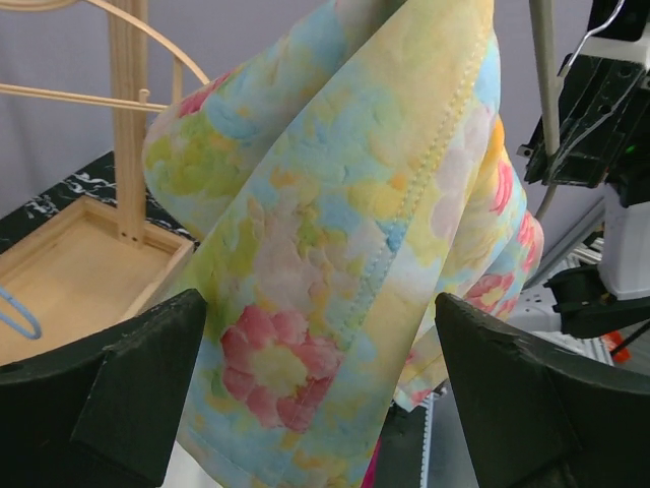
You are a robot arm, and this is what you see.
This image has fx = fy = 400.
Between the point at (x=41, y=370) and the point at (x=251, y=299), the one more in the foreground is the point at (x=41, y=370).
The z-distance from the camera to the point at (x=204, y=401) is 0.150 m.
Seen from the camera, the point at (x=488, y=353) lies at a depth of 0.104 m.
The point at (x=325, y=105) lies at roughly 0.123 m from the camera.
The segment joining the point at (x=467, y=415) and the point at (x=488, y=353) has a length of 0.026 m.
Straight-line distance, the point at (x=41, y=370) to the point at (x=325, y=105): 0.099 m.
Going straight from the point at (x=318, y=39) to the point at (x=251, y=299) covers 0.093 m.
